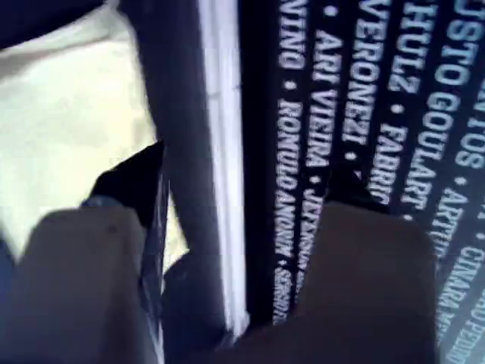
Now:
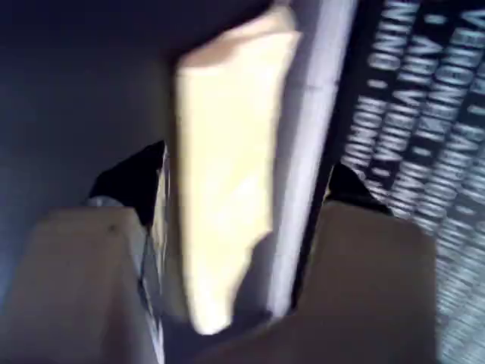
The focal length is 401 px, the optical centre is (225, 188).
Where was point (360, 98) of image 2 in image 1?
[279, 103]
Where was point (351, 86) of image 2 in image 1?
[268, 91]
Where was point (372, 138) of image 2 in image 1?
[296, 143]
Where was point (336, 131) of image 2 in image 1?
[262, 139]
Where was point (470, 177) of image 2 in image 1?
[400, 179]
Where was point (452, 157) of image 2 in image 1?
[378, 160]
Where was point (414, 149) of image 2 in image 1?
[340, 153]
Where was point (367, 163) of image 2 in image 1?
[297, 170]
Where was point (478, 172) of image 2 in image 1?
[408, 174]
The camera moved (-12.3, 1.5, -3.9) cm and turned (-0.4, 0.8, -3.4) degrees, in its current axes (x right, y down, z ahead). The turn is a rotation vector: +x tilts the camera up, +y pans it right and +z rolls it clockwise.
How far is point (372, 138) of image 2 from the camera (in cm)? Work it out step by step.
Same point in image 1: (296, 143)
Lens distortion: small
Corrected for the turn = (296, 143) rotated by (0.4, -0.8, 3.4) degrees = (293, 144)
Parallax in x = 293 − 372 = -79 px
Pixels from centre = 293 − 225 = 68 px
Depth = (focal length × move right − pixels from centre × move ahead) ÷ parallax = (401 × (-12.3) − 68 × (-3.9)) ÷ (-79) = (-4932.3 − (-265.2)) ÷ (-79) = -4667.1 ÷ (-79) = 59.1 cm
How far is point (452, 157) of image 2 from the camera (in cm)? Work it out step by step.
Same point in image 1: (378, 160)
Lens distortion: small
Corrected for the turn = (378, 160) rotated by (0.4, -0.8, 3.4) degrees = (373, 166)
Parallax in x = 373 − 452 = -79 px
Pixels from centre = 373 − 225 = 148 px
Depth = (focal length × move right − pixels from centre × move ahead) ÷ parallax = (401 × (-12.3) − 148 × (-3.9)) ÷ (-79) = (-4932.3 − (-577.2)) ÷ (-79) = -4355.1 ÷ (-79) = 55.1 cm
